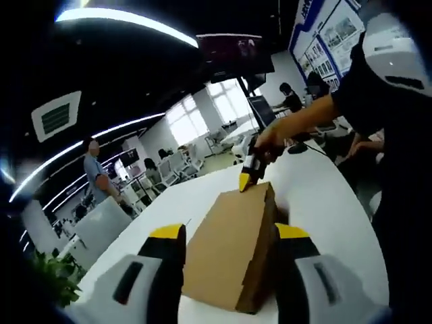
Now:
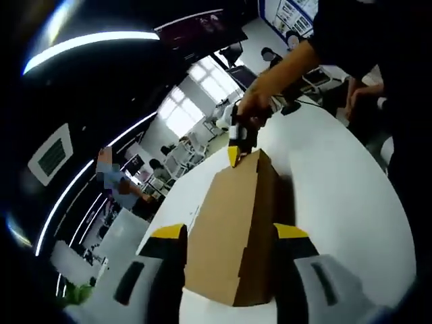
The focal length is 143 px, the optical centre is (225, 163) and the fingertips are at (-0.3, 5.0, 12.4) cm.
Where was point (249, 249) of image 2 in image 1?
[253, 262]
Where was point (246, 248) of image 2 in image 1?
[251, 261]
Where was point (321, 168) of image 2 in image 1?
[316, 208]
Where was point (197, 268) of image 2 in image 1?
[198, 274]
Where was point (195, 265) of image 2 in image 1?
[195, 271]
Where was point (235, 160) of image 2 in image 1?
[245, 186]
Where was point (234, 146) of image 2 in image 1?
[246, 174]
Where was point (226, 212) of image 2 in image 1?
[232, 230]
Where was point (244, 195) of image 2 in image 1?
[252, 218]
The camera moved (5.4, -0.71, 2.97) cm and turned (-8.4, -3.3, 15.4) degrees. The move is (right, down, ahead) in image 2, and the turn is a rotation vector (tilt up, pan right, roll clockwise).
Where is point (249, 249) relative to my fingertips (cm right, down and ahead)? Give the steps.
Match in image 1: (253, 262)
Lens distortion: too large to triangulate
Estimated depth: about 15.7 cm
Right of the camera: about 3.1 cm
Down from the camera: about 11.0 cm
Offset = (right, down, depth) - fingertips = (3.1, 11.0, 15.7) - (-0.3, 5.0, 12.4) = (3.4, 6.0, 3.3) cm
Between the fingers? no
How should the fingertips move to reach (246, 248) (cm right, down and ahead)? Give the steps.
Match in image 1: (251, 261)
Lens distortion: too large to triangulate
Estimated depth: about 15.4 cm
Right of the camera: about 2.6 cm
Down from the camera: about 10.6 cm
Offset = (right, down, depth) - fingertips = (2.6, 10.6, 15.4) - (-0.3, 5.0, 12.4) = (2.9, 5.6, 3.0) cm
Between the fingers? no
